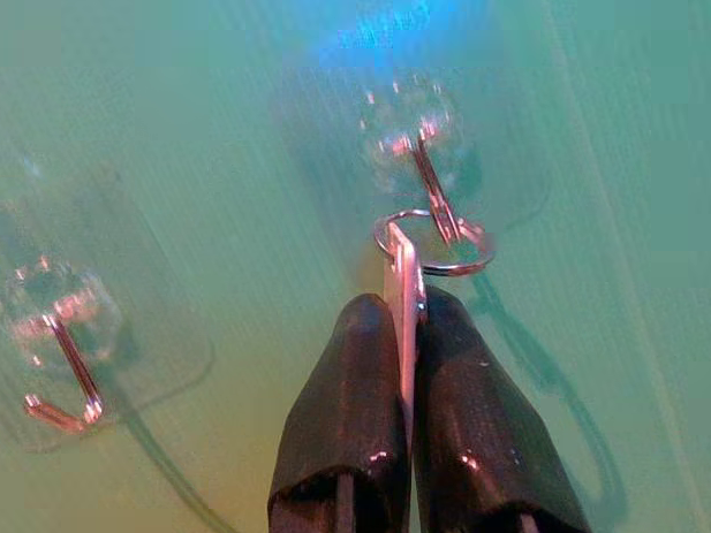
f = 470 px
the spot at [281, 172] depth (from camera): 107 mm
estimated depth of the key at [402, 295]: 89 mm
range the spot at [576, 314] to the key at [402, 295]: 59 mm
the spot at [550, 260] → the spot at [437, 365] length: 61 mm
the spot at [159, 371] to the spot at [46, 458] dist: 36 mm
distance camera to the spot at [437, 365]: 72 mm
